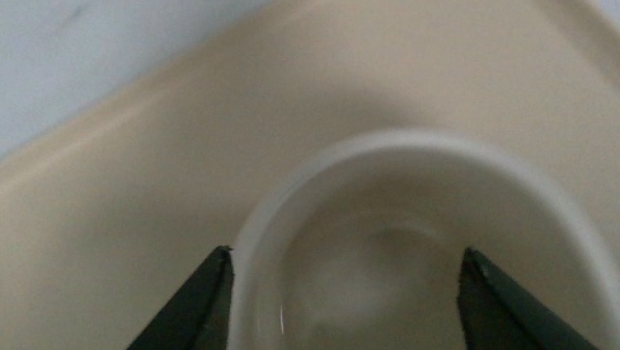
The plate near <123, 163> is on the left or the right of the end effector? left
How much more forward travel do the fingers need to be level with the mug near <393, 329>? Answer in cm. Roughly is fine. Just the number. 5
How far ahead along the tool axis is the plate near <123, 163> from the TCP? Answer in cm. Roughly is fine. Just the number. 11
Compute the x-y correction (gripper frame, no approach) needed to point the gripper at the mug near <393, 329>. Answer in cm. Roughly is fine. 3 right, 8 down
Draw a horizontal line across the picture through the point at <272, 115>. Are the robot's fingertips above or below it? below
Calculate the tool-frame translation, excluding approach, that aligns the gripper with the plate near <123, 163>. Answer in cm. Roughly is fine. 8 left, 5 down
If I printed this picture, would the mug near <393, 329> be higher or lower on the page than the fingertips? lower
